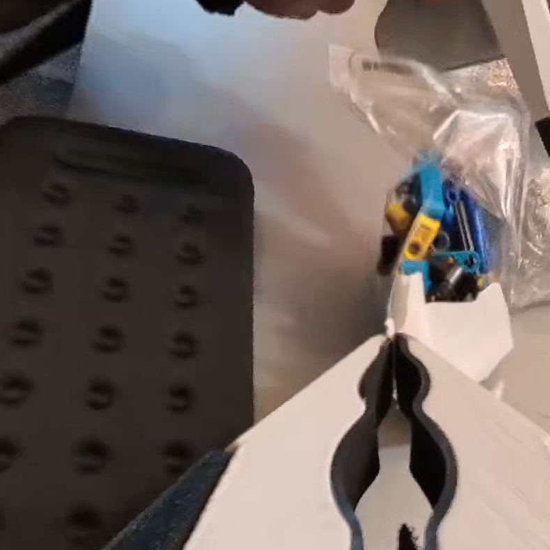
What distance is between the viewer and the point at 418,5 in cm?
21.4

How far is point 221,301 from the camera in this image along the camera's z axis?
0.226 m

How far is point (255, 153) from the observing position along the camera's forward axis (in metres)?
0.312

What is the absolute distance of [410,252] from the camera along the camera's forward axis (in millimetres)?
182

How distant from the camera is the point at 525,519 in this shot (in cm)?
7.0

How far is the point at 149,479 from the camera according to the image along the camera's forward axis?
0.175 m

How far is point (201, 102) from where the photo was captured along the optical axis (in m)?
0.331
